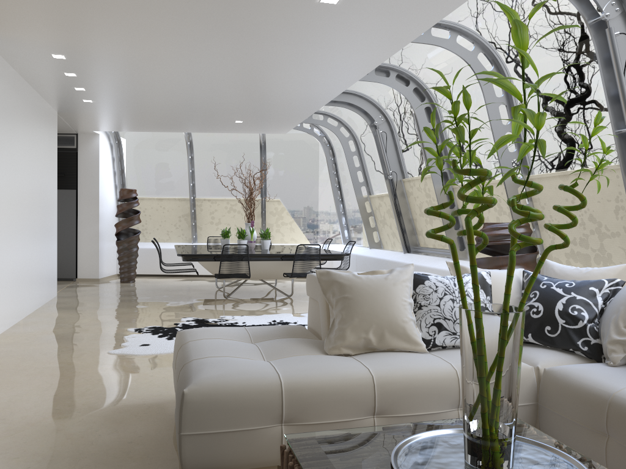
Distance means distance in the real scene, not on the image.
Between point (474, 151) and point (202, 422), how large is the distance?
1.64 meters

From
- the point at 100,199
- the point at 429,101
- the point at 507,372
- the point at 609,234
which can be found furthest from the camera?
the point at 100,199

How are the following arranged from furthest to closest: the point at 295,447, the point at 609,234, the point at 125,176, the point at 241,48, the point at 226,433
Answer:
the point at 125,176, the point at 241,48, the point at 609,234, the point at 226,433, the point at 295,447

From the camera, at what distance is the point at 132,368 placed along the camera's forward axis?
14.5 feet

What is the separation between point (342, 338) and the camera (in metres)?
3.02

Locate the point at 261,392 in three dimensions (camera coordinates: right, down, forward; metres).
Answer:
(-0.23, 0.73, 2.49)

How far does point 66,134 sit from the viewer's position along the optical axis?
34.8 feet

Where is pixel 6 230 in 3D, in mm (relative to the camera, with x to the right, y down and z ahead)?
(-3319, -43, 5868)

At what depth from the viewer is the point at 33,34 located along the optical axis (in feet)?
16.3

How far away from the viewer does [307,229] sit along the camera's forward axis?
12187 mm

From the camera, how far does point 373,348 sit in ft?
10.0

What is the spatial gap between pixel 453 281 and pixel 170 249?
9.27m

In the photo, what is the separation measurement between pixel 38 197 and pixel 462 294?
6988 millimetres

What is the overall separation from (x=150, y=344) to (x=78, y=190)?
6493 mm

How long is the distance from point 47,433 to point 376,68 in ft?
18.6

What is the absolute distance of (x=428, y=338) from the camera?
3119 mm

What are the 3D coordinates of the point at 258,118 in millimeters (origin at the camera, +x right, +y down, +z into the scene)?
(-895, -1896, 8873)

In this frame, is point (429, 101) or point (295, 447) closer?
point (295, 447)

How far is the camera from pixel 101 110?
834 centimetres

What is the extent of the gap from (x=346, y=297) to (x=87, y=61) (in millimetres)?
4352

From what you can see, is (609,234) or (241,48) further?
(241,48)

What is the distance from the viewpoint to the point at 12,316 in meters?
6.12

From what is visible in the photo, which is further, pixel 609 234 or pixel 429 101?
pixel 429 101
